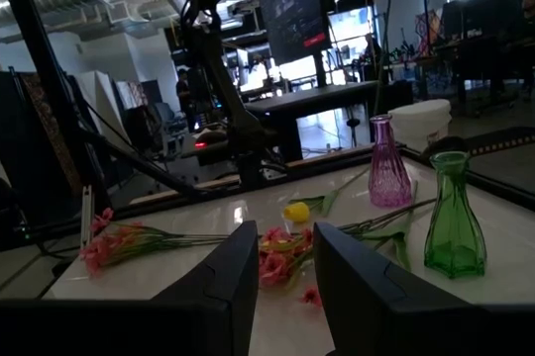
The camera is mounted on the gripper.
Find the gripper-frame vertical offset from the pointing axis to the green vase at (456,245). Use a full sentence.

For the arm to point straight at the green vase at (456,245), its up/down shift in the gripper's own frame is 12.9 centimeters down.

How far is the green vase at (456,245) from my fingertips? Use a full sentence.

The green vase is located 31.3 centimeters from the end effector's fingertips.

